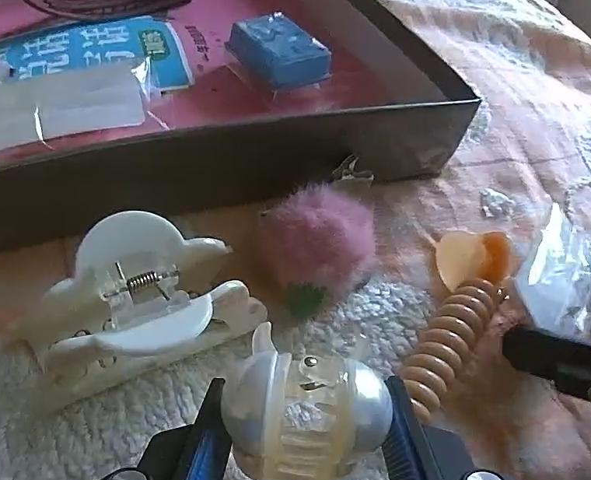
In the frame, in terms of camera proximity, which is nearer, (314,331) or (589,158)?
(314,331)

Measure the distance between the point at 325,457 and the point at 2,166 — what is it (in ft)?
0.362

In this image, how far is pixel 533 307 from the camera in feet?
0.491

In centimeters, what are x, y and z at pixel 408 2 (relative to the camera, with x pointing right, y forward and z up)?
(8.2, 31.7, 17.6)

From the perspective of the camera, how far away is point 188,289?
0.403ft

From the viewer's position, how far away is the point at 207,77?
216 millimetres

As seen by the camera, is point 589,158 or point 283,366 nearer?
point 283,366

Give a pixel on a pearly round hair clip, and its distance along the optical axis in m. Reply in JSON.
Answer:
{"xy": [308, 417], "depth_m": 0.093}

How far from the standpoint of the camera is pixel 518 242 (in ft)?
0.649

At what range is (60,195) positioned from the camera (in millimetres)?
131

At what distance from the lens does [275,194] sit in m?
0.178

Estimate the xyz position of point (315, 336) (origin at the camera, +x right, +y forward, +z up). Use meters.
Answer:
(0.006, 0.155, -0.031)

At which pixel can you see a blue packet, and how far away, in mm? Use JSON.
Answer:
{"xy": [93, 54], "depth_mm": 211}

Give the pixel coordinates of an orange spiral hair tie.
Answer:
(451, 354)

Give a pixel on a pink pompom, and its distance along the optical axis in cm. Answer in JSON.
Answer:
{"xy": [320, 242], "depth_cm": 14.2}

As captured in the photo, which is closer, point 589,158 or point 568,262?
point 568,262

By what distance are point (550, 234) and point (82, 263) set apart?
0.543 feet

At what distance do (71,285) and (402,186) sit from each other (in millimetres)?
140

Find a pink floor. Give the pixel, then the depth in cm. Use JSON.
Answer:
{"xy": [226, 106], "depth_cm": 20.4}

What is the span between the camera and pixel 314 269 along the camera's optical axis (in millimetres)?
144

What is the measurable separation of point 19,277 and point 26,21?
0.608 feet

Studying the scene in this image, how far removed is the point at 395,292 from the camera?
17.1cm
